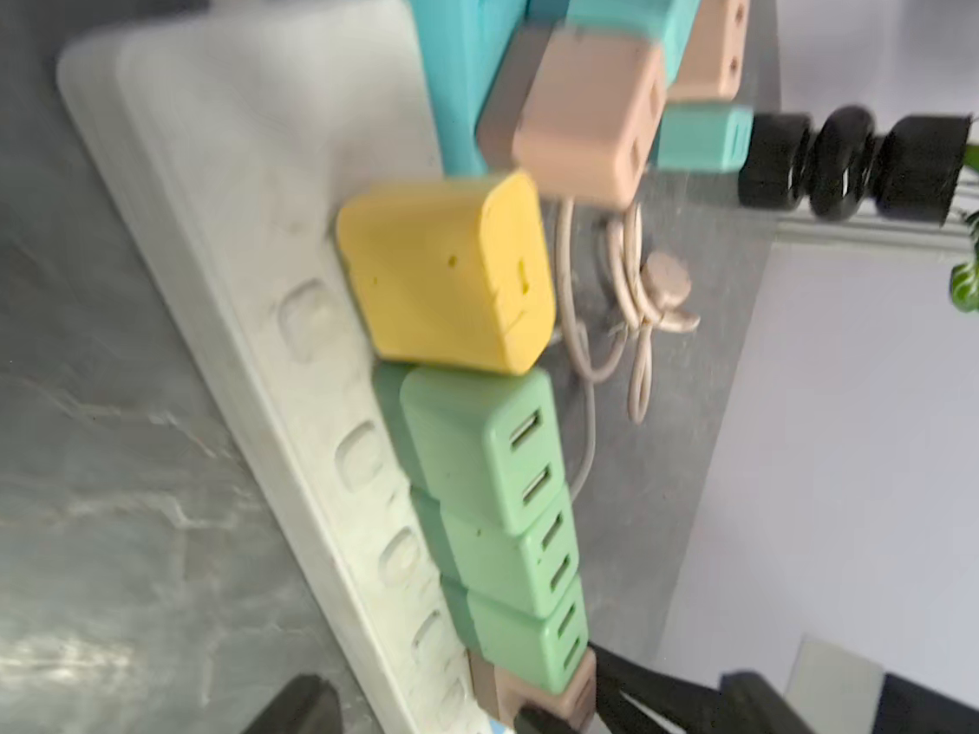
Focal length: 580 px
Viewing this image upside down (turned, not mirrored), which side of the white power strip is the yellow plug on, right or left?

left

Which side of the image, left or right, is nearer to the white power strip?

left

